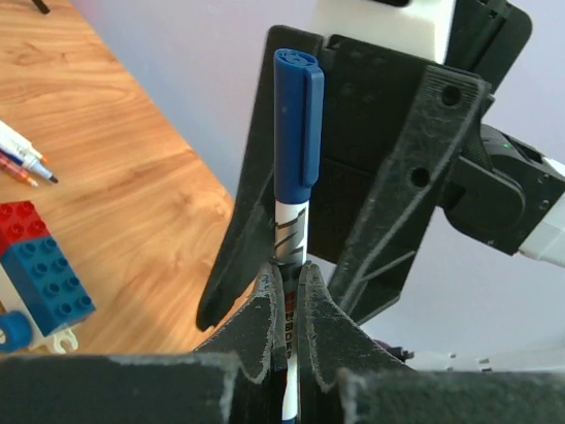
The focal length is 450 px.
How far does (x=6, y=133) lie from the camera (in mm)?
392

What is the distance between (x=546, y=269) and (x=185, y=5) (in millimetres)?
646

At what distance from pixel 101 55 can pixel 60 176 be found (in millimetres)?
258

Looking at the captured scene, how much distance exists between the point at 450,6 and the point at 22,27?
1.667 ft

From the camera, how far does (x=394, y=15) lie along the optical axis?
0.601ft

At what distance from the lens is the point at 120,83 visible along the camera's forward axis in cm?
60.8

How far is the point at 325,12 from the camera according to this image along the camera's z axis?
19.4 centimetres

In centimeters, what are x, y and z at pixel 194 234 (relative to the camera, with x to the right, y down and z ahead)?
(-10.6, 2.8, 54.0)

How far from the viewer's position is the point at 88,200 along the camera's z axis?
17.29 inches

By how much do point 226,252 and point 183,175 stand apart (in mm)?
454

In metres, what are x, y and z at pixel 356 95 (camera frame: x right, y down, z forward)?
(0.031, -0.048, 0.185)

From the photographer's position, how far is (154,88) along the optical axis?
2.281 feet

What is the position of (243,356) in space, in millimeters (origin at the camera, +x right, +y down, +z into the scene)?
(-7, 25, 77)

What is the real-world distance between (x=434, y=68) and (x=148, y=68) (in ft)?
1.995

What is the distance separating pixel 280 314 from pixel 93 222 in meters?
0.372

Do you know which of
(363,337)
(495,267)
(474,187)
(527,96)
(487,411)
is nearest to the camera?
(487,411)

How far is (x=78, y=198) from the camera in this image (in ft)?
1.414

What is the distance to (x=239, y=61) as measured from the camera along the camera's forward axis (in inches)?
25.59

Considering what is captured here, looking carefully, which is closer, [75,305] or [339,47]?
[339,47]

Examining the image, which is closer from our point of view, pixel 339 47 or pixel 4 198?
pixel 339 47

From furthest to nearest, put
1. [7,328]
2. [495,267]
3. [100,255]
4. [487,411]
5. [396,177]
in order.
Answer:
1. [495,267]
2. [100,255]
3. [7,328]
4. [396,177]
5. [487,411]

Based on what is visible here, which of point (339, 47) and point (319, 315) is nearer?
point (319, 315)

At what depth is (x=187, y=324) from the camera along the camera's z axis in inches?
17.42
